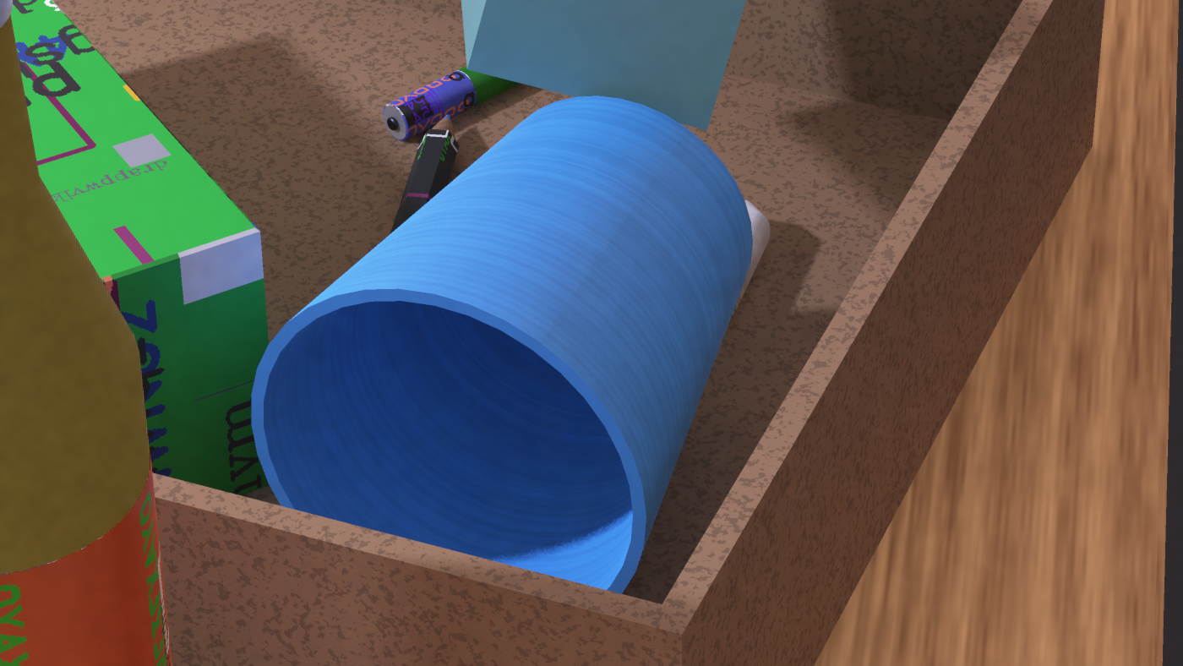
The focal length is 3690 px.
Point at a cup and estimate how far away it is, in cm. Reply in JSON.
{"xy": [472, 407], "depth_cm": 84.7}
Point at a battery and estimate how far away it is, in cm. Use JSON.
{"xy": [440, 101], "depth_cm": 96.6}
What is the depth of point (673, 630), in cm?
70.0
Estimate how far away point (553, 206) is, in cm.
79.1
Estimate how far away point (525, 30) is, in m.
0.837
